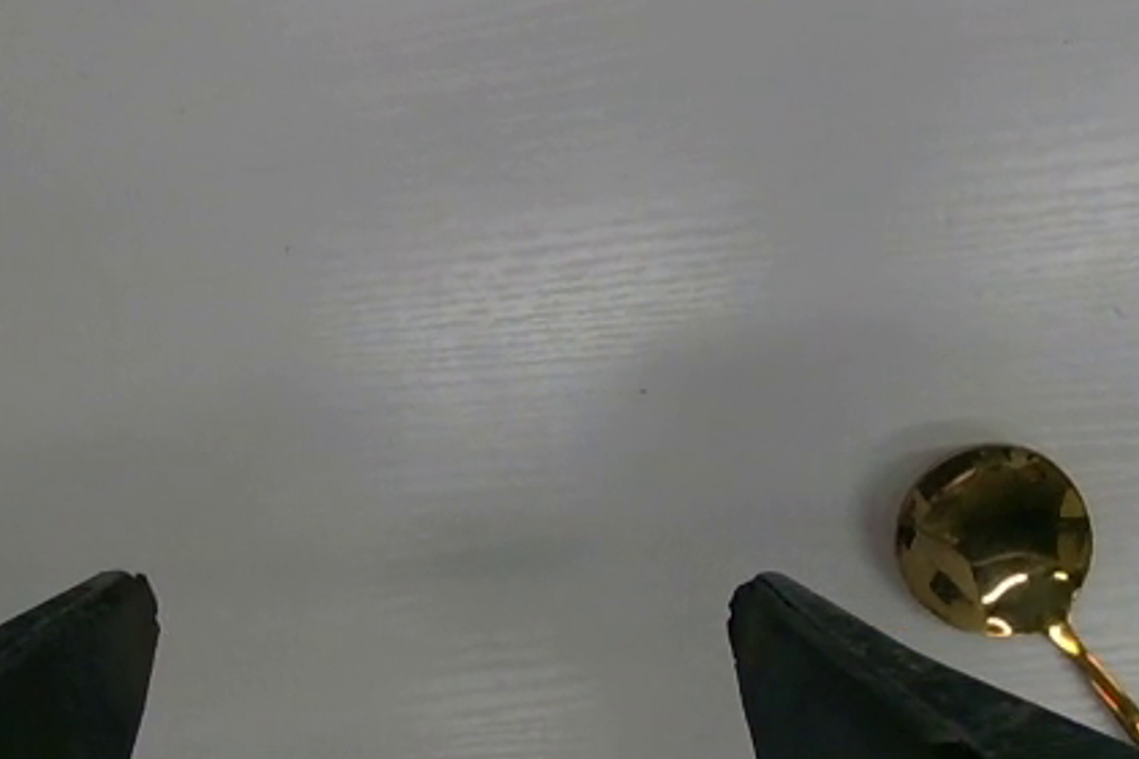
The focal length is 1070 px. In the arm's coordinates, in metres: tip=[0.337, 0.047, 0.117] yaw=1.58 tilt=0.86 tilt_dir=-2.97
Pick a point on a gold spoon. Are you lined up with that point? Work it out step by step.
Gold spoon: at (996, 540)
Where the gripper would land if lowered vertically: (535, 515)
Error right in the image ≈ 0.096 m
Error up in the image ≈ -0.002 m
Image right, in the arm's axes = (cos(yaw), sin(yaw)) = (cos(1.58), sin(1.58)) = (-0.009, 1.000)
Image up, in the arm's axes = (-sin(yaw), cos(yaw)) = (-1.000, -0.009)
Move = error right · image right + error up · image up = 0.096 · (-0.009, 1.000) + (-0.002) · (-1.000, -0.009) = (0.001, 0.096) m
New position = tip + move = (0.337, 0.047) + (0.001, 0.096) = (0.338, 0.143) m
Distance to move = √(0.001² + 0.096²) = 0.096 m
Lined up (within 0.02 m)? 0.096 ≥ 0.02, so no
